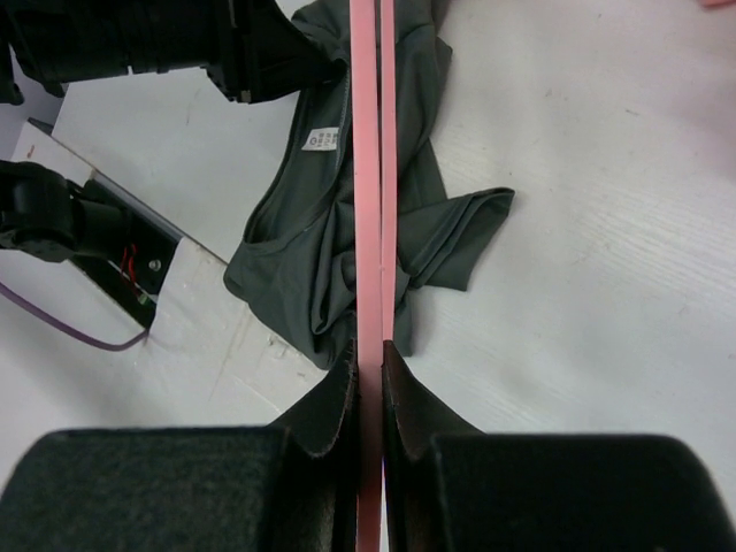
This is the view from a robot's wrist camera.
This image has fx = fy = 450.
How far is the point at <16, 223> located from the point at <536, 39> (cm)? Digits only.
48.8

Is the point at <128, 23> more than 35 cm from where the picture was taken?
No.

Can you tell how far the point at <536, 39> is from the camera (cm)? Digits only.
35.9

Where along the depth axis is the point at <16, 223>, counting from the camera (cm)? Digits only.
41.7

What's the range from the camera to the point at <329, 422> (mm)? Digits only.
82

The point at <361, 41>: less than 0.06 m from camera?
No.

